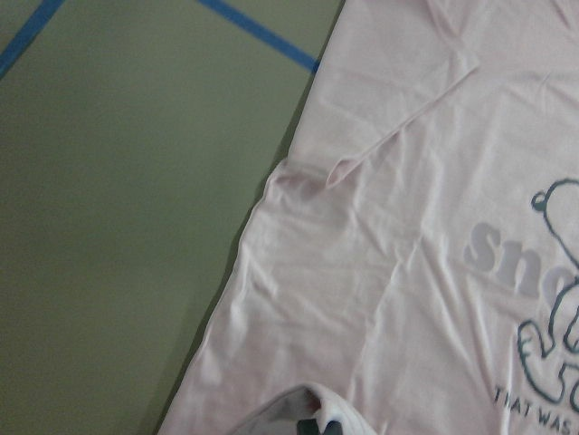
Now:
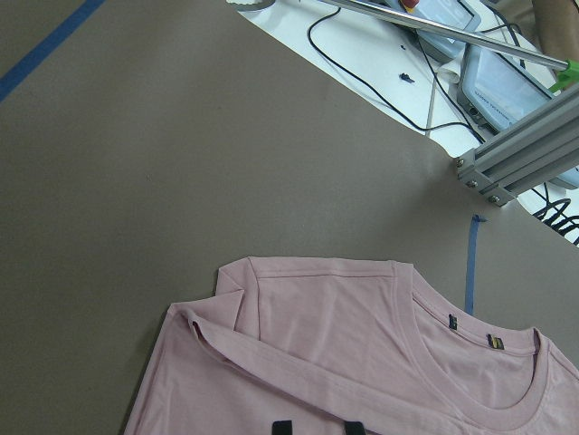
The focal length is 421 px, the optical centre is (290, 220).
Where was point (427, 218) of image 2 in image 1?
out of view
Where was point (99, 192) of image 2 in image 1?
out of view
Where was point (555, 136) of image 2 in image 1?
out of view
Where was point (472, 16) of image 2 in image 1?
out of view
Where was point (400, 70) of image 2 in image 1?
out of view
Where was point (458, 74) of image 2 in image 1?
out of view
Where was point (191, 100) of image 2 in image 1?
out of view
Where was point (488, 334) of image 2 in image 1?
out of view
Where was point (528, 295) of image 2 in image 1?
out of view
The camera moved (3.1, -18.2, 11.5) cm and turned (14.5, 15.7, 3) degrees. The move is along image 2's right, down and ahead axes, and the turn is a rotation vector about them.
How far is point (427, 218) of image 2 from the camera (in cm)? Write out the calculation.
In image 1: out of view, so can't triangulate
Estimated depth ≈ 40.7 cm
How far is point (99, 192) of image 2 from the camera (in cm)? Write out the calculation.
In image 1: out of view, so can't triangulate
Estimated depth ≈ 26.8 cm
